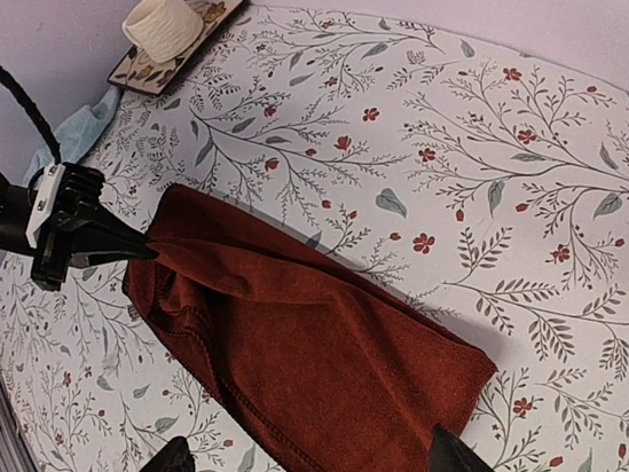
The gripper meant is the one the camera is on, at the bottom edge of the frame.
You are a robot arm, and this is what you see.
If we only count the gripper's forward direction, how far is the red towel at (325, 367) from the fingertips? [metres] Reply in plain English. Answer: Estimated 0.153 metres.
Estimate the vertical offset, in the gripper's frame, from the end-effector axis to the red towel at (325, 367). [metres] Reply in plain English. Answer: Move 0.104 metres down.
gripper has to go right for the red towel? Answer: yes
